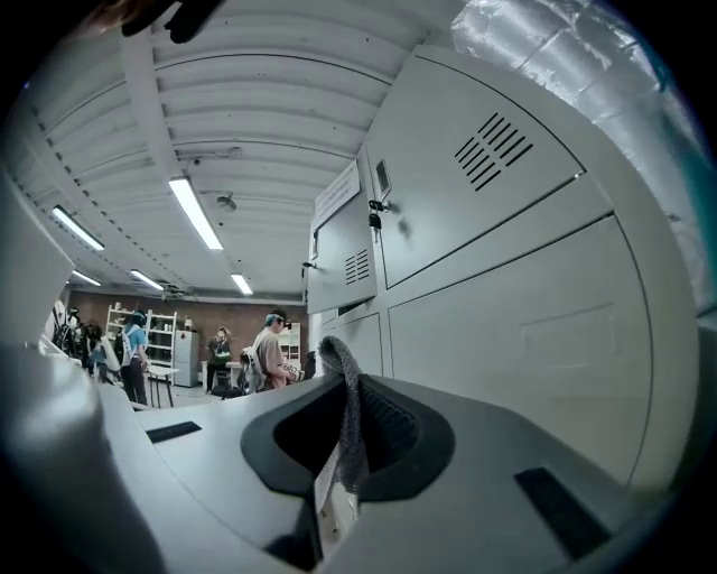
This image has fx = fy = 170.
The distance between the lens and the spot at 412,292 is 21.3 centimeters.
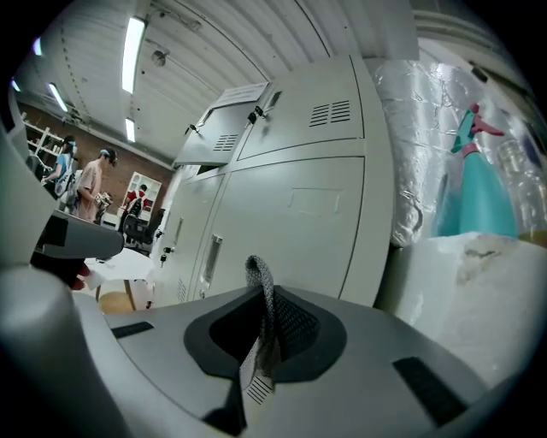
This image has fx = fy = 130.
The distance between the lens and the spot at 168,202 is 329.4 centimeters.
